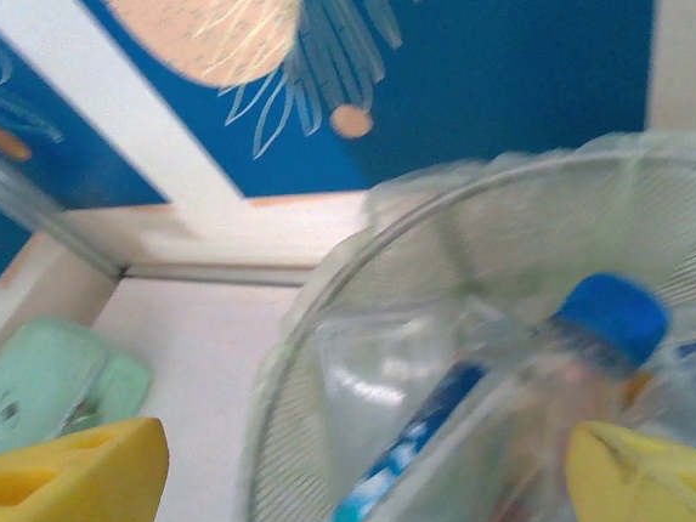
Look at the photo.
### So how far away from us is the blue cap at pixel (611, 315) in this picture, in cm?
It's 14.2 centimetres away.

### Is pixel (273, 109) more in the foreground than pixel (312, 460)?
no

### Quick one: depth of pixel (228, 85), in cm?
Depth: 43.0 centimetres.

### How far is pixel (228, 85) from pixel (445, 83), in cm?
Just about 19.4 centimetres.

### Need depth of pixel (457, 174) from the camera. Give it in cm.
About 23.1 centimetres.

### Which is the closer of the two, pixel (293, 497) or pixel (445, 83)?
The closer one is pixel (293, 497).

